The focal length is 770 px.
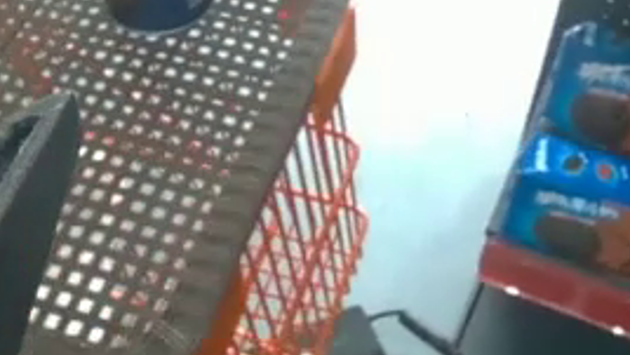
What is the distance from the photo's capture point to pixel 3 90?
0.41 meters

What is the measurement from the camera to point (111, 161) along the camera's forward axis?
0.38 meters

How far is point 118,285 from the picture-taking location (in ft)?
1.09

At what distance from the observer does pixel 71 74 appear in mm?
415

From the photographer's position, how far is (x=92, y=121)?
1.292 feet

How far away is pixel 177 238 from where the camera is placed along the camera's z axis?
0.35m

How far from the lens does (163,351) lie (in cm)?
24.5
